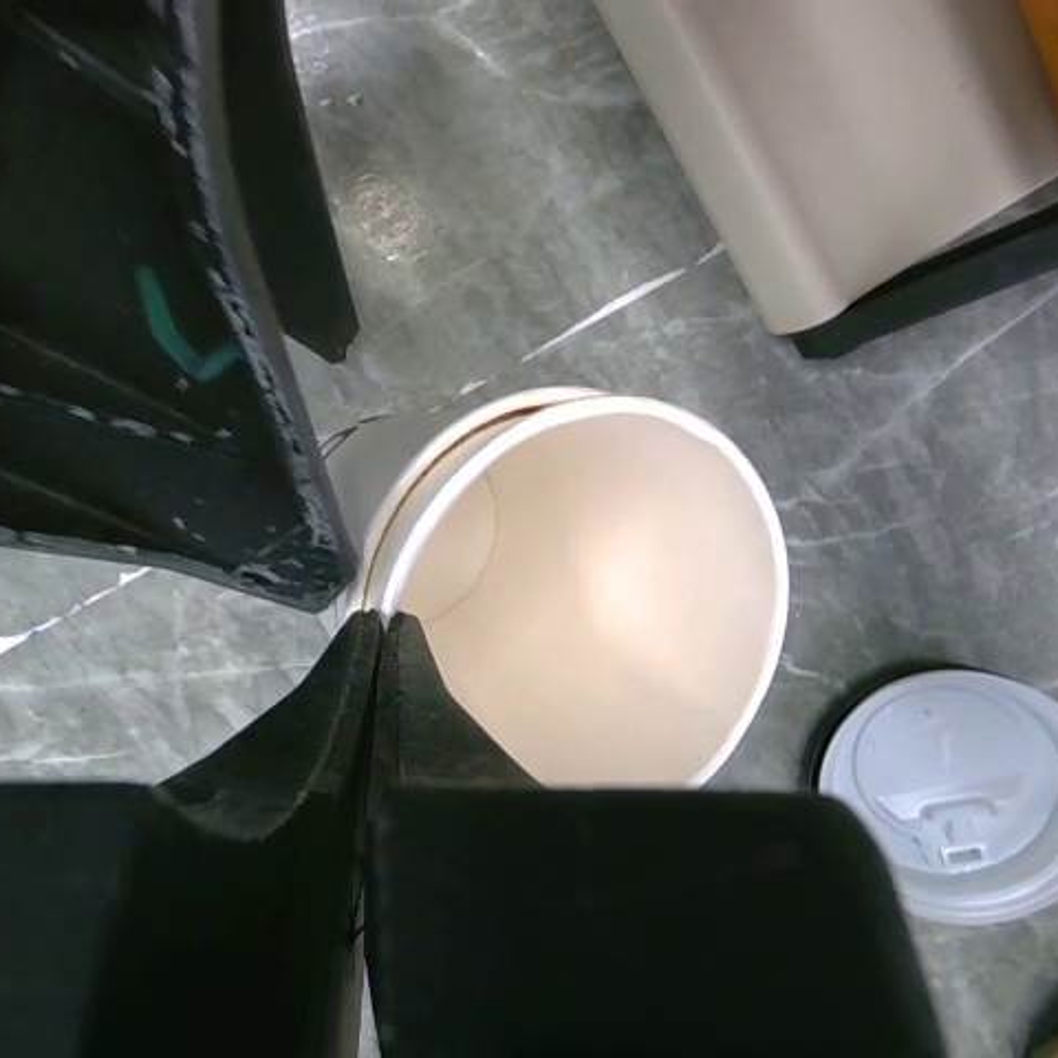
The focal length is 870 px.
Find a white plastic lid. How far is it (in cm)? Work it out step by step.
Position in the image: (968, 772)
Endpoints: (897, 682), (1056, 898)
Size in pixels = √((1056 - 897)² + (898 - 682)²) = 268 px
Physical size ≈ 9.1 cm
Distance = focal length × physical size / size in pixels = 870 × 9.1 / 268 = 29.5 cm
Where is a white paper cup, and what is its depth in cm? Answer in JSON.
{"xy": [583, 545], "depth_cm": 19.9}
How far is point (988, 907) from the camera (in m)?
0.306
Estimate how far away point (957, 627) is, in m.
0.326
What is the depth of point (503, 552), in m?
0.214
